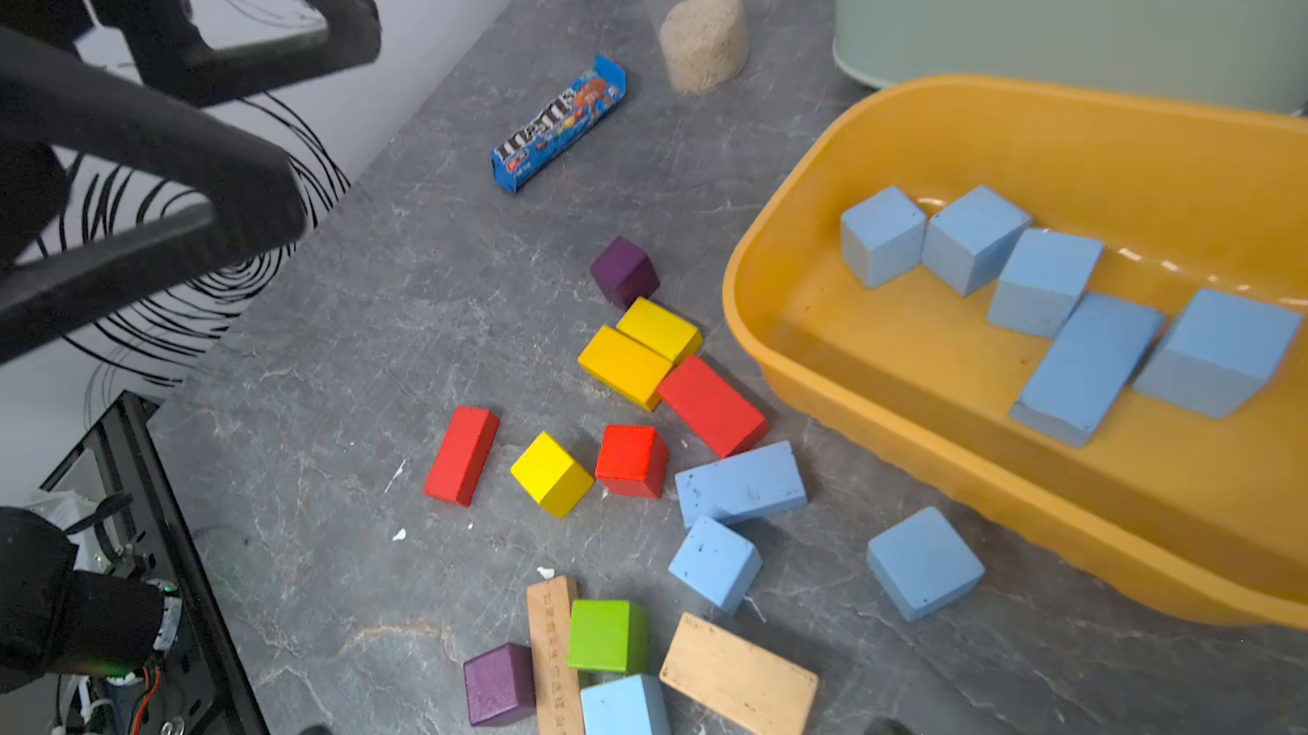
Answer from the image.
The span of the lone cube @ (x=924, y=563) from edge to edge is three centimetres.
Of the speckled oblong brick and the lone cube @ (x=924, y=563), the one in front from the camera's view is the lone cube.
